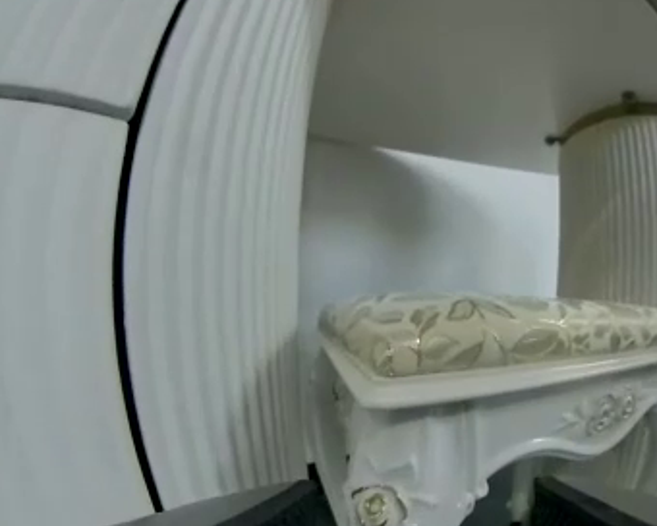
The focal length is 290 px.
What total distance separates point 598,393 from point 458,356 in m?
0.116

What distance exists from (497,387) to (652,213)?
389 millimetres

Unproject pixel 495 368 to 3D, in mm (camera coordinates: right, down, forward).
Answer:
(67, 41, 99)

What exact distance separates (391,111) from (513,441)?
510 millimetres

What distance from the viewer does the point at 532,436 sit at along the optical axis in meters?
0.102

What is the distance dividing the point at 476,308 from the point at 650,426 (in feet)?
0.985

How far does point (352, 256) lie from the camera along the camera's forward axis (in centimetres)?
58.8

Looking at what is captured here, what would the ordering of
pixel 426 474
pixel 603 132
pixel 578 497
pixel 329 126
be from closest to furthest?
pixel 578 497 < pixel 426 474 < pixel 603 132 < pixel 329 126

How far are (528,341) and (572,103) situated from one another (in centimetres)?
45.0

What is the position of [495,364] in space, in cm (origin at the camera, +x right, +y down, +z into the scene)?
(6.7, 3.9, 9.9)

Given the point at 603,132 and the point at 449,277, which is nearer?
the point at 603,132

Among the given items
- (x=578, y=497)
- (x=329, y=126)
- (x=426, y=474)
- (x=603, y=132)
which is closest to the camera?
(x=578, y=497)

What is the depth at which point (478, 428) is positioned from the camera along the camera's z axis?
3.81 inches

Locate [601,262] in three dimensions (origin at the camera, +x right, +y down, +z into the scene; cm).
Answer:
(37.3, -2.6, 29.9)

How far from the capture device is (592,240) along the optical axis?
0.318 m

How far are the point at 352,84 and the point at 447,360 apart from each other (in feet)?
1.464

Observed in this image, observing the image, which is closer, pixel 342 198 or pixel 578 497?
pixel 578 497

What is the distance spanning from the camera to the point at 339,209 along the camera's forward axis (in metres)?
0.586

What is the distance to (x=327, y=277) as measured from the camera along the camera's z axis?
57.5cm

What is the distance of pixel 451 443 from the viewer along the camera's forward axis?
0.093 metres

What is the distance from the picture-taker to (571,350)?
10.6cm

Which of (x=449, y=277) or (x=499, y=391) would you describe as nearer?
(x=499, y=391)

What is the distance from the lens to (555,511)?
40 millimetres
